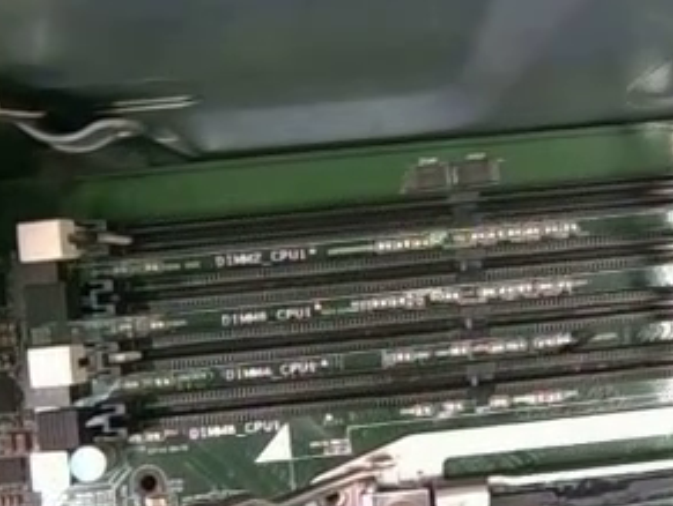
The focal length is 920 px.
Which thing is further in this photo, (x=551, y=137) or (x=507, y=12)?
(x=551, y=137)

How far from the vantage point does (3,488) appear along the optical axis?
165 millimetres

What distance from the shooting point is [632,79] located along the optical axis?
145 millimetres

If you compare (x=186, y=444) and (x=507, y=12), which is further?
(x=186, y=444)

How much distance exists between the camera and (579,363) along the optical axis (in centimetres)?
16.4

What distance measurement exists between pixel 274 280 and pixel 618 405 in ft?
0.22

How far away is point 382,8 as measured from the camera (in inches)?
4.20

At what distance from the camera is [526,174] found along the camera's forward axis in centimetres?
16.6

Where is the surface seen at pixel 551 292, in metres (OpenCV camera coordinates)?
(0.039, 0.007, 0.164)

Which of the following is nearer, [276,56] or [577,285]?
[276,56]

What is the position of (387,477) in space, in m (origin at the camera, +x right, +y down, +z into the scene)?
(0.009, 0.040, 0.162)

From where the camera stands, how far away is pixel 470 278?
0.17 meters

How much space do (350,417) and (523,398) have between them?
32mm

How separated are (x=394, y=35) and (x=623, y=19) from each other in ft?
0.09

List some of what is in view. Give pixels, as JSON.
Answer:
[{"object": "thin wire locking lever", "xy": [278, 504]}]

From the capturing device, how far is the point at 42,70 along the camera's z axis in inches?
4.85

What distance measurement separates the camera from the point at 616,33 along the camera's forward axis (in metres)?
0.12

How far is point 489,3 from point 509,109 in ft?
0.17
